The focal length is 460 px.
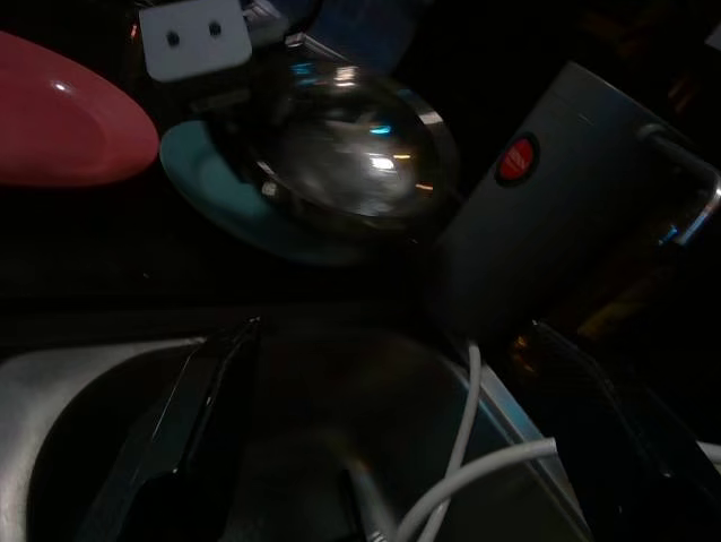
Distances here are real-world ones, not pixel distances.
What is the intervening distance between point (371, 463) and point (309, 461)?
0.07 metres

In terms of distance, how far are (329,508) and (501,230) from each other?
1.073 feet

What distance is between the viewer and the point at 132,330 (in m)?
0.28

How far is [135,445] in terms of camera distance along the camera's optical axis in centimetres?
6.7

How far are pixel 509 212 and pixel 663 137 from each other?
0.382 feet

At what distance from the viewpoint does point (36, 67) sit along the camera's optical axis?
37.1 cm

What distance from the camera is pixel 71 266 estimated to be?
0.861 ft

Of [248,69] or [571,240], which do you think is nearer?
[248,69]

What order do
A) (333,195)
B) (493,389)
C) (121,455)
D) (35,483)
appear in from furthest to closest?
(493,389), (333,195), (35,483), (121,455)

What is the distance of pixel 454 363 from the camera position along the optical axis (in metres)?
0.44

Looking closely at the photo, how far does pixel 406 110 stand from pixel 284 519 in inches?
15.51

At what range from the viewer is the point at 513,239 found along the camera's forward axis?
381 mm

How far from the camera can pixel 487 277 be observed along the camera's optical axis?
0.40m

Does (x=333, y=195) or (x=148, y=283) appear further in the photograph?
(x=333, y=195)

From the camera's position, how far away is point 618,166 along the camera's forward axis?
13.05 inches

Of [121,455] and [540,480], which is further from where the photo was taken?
[540,480]

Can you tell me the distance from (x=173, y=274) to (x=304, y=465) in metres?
0.27

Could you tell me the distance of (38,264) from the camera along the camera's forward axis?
9.89 inches

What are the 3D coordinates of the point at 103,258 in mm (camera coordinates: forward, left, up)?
(278, 158, 8)

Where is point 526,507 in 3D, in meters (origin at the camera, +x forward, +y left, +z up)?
(0.389, -0.141, -0.200)

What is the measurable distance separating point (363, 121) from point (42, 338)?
0.27m

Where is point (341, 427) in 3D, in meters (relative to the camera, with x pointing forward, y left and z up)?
(0.487, 0.020, -0.164)

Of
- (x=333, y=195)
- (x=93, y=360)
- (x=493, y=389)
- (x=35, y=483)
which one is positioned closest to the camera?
(x=35, y=483)
